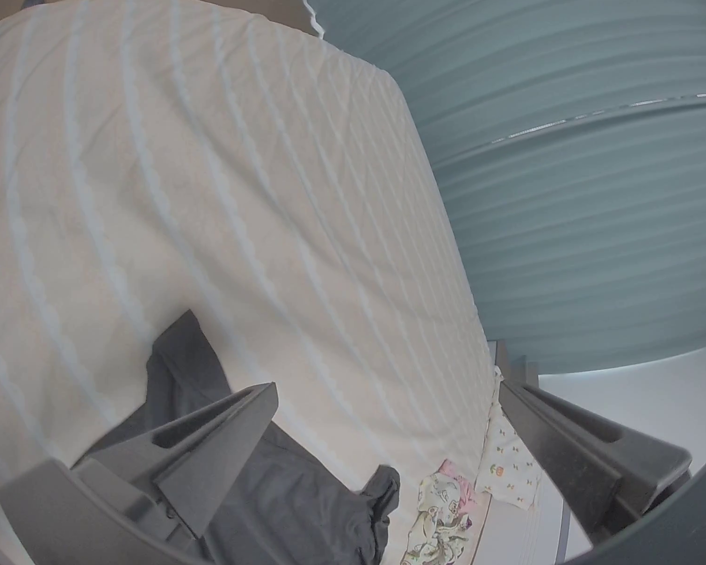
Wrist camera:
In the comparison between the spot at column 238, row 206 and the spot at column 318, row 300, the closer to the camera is the spot at column 238, row 206.
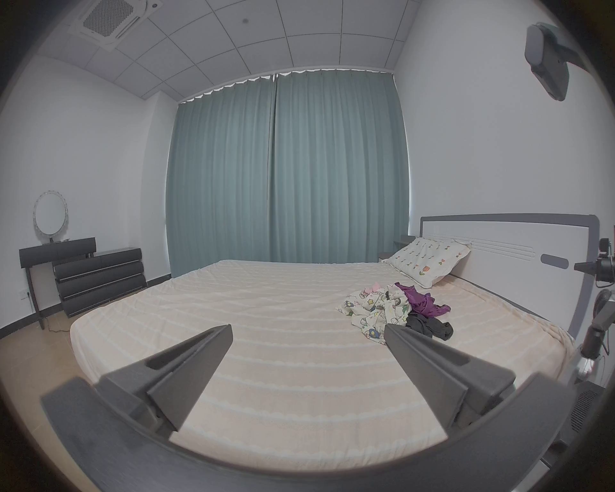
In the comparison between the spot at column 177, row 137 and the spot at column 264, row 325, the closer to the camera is the spot at column 264, row 325.
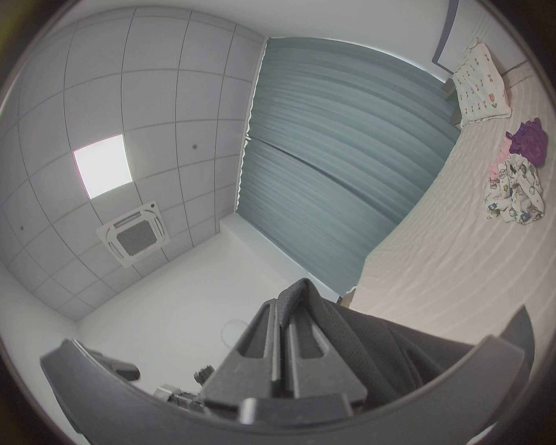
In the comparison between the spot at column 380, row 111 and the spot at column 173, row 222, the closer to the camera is the spot at column 380, row 111.
